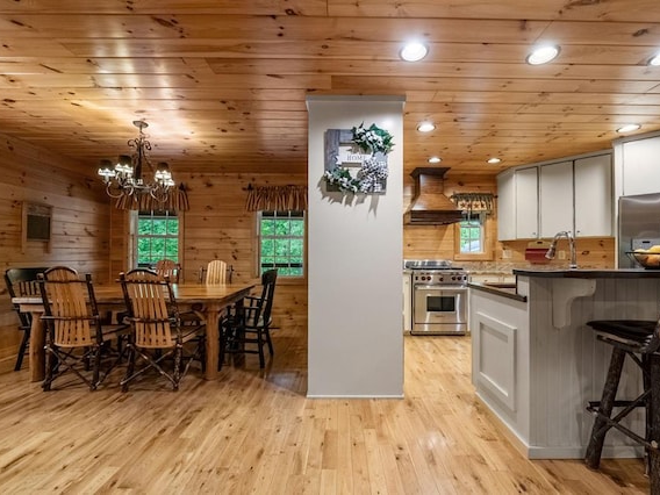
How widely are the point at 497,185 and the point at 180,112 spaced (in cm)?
450

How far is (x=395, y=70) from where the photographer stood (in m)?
2.47

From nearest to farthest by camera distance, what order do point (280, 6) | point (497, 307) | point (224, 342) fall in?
point (280, 6)
point (497, 307)
point (224, 342)

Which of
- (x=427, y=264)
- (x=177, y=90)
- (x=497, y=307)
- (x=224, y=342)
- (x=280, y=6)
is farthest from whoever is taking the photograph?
(x=427, y=264)

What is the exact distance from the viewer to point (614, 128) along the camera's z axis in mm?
3584

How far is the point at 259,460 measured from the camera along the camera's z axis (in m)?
2.02

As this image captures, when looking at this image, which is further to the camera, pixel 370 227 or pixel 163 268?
pixel 163 268

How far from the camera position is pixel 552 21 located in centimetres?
193

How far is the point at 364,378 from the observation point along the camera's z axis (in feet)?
9.21

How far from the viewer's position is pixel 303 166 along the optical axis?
17.3 ft

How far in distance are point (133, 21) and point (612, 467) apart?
11.2 ft

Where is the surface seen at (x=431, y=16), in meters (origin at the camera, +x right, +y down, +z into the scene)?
(0.53, -1.19, 1.92)

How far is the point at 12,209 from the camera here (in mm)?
4077

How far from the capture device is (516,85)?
2676mm

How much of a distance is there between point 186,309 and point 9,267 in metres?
2.27

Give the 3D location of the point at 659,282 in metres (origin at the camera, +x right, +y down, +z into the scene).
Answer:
(1.79, 0.19, 1.98)

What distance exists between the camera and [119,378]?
341cm

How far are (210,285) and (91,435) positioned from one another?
88.6 inches

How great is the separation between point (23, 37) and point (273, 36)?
55.2 inches

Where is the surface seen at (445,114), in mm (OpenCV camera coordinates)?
(1024, -1173, 3274)

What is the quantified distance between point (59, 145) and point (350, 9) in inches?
160

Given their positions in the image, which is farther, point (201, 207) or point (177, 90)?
point (201, 207)

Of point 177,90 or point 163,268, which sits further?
point 163,268
